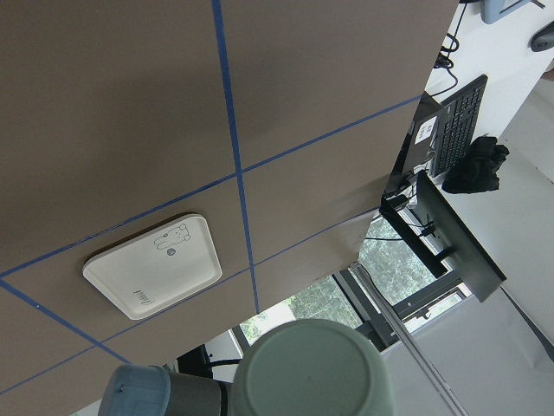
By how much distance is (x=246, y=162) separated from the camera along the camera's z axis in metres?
0.673

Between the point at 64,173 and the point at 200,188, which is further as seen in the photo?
the point at 200,188

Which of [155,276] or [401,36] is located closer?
[401,36]

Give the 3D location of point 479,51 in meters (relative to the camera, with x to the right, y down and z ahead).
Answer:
(0.489, -0.382, 0.969)

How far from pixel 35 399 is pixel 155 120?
88.1cm

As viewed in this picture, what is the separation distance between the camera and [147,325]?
98.6cm

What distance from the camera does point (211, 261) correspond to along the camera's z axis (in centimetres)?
88.6

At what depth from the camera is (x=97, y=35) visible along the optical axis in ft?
1.292

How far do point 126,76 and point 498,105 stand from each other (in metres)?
1.218

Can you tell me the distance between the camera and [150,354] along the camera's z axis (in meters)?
1.152

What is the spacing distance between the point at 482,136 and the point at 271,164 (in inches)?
40.65

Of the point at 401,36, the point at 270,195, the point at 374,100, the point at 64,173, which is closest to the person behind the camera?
the point at 64,173

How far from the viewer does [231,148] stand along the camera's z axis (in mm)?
626

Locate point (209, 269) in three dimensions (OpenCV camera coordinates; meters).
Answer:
(-0.152, 0.137, 0.913)

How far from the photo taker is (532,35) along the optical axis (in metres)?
1.039

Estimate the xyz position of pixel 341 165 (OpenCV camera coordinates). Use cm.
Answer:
(13.6, -9.4, 84.5)

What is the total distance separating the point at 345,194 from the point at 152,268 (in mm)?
472

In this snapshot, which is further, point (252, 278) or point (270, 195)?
point (252, 278)

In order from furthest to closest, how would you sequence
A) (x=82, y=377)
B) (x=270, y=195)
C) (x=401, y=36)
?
(x=82, y=377)
(x=270, y=195)
(x=401, y=36)

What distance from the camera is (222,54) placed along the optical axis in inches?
18.98

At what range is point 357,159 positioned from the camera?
859 millimetres

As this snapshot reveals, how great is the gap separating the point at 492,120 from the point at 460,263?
1.790 feet

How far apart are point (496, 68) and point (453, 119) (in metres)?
0.165
